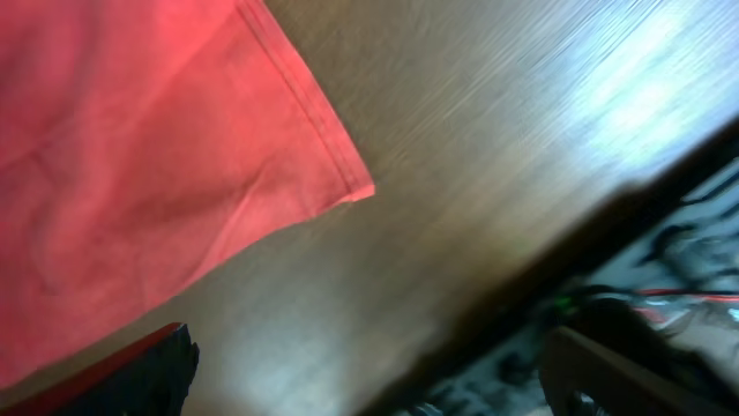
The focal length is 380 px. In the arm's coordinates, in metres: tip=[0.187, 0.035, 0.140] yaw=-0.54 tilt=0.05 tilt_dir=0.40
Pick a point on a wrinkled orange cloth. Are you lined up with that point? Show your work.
Wrinkled orange cloth: at (178, 150)
Where the gripper would land: (360, 172)
Error right in the picture ≈ -0.107 m
Error up in the picture ≈ 0.015 m
Picture right, in the arm's axes = (cos(yaw), sin(yaw)) = (cos(-0.54), sin(-0.54)) = (0.858, -0.514)
Picture up, in the arm's axes = (-sin(yaw), cos(yaw)) = (0.514, 0.858)
Move = error right * picture right + error up * picture up = -0.107 * (0.858, -0.514) + 0.015 * (0.514, 0.858) = (-0.084, 0.068) m
Target = tip + move = (0.187, 0.035) + (-0.084, 0.068) = (0.103, 0.103) m
Length of the move = sqrt((-0.084)^2 + 0.068^2) = 0.108 m
Lined up (within 0.02 m)? 0.108 >= 0.02, so no
